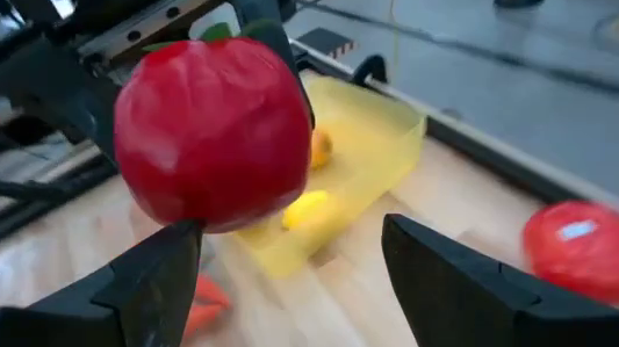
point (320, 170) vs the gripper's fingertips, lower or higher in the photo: higher
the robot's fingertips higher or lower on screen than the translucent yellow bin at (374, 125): lower
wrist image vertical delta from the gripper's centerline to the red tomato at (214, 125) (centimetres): up 3
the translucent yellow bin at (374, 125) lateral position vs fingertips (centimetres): right 15
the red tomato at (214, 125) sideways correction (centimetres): left 2
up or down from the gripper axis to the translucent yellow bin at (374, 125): down
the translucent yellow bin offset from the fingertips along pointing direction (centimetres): 41
